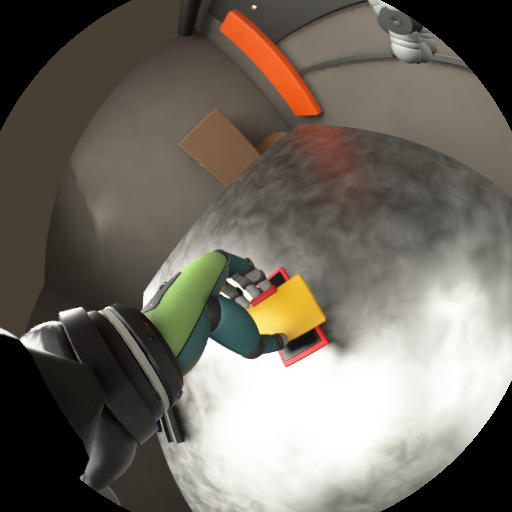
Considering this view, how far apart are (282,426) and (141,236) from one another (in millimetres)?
1686

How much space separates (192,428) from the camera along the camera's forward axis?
0.738ft

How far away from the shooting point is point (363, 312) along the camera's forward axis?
181 mm

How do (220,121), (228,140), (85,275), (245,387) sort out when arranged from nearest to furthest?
1. (245,387)
2. (220,121)
3. (228,140)
4. (85,275)

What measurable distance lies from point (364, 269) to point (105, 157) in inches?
65.24

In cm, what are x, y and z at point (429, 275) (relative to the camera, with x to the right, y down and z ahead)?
(22.1, 2.5, 13.7)

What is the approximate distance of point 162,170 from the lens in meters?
1.114

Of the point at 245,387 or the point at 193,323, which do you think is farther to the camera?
the point at 245,387

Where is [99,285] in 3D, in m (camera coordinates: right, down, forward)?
(-1.815, 0.342, 1.383)

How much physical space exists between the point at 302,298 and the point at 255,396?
0.606ft

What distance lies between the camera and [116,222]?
116.0 centimetres

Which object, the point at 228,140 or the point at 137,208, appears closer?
the point at 228,140

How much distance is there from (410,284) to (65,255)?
2352mm

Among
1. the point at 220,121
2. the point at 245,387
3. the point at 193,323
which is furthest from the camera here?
the point at 220,121

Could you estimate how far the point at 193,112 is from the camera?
92.3 centimetres

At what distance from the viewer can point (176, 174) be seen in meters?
1.186

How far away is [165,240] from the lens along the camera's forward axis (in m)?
1.490

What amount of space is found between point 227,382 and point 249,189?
49.1 centimetres

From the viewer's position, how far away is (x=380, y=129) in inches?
21.76

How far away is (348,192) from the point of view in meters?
0.270

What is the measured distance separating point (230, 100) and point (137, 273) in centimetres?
188.2

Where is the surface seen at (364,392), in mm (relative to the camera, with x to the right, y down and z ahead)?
(130, 163, 129)

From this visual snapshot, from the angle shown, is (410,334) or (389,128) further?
(389,128)
